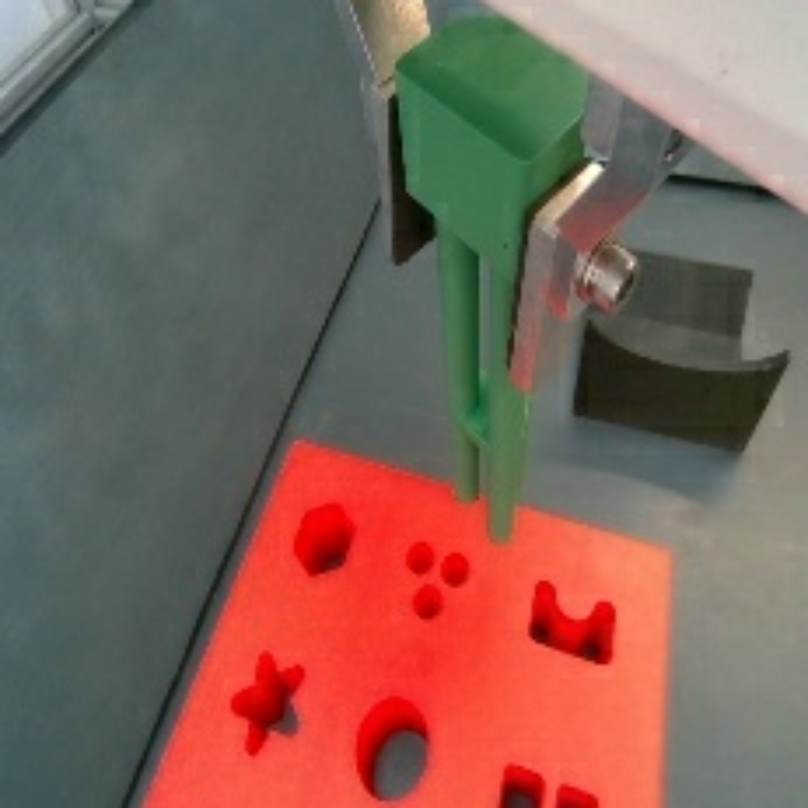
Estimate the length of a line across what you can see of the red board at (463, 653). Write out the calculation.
Real size ≈ 23.6 cm
Opposite edges: (211, 644), (665, 661)
Size in the image = √((665 - 211)² + (661 - 644)²) = 454 px
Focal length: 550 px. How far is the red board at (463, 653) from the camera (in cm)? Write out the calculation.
Distance from the camera = focal length × real size / size in the image = 550 × 23.6 / 454 = 28.6 cm
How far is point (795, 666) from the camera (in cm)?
31.4
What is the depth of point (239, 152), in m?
0.429
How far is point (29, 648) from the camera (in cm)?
28.3
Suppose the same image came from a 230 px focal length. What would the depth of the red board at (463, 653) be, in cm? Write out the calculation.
Distance from the camera = focal length × real size / size in the image = 230 × 23.6 / 454 = 12.0 cm
